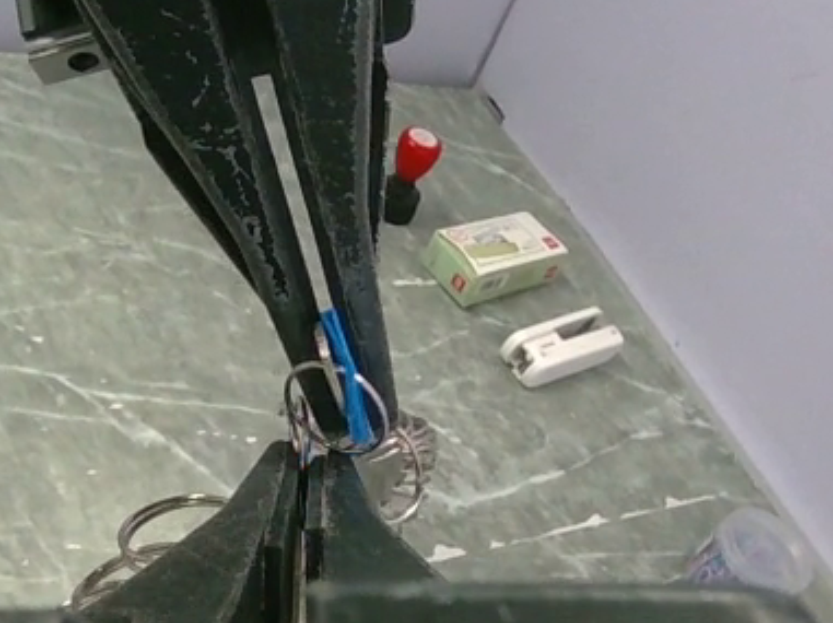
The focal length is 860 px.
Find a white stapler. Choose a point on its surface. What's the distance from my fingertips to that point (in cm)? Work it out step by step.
Where the fingertips would meet: at (326, 456), depth: about 14.9 cm
White stapler: at (569, 344), depth: about 64.2 cm
Ahead = object depth - fingertip depth = 64.2 - 14.9 = 49.3 cm
Right of the fingertips: about 17.1 cm
Down from the fingertips: about -2.8 cm
Total distance = sqrt(ahead^2 + right^2 + down^2) = sqrt(49.3^2 + 17.1^2 + (-2.8)^2) = 52.3 cm
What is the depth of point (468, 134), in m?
0.856
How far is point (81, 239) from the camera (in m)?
0.594
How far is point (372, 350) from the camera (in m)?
0.143
